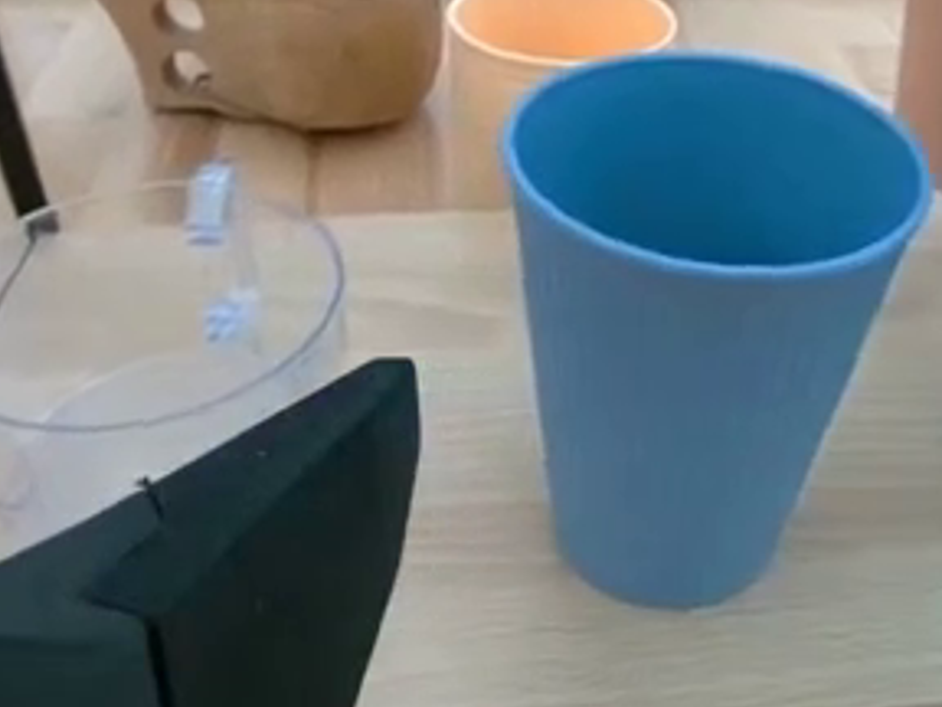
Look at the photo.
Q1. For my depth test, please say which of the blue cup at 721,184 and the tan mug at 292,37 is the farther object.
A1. The tan mug is deeper.

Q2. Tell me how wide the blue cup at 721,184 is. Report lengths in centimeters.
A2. Maybe 6.7 centimeters.

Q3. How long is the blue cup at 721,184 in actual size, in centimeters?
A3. About 11.4 centimeters.

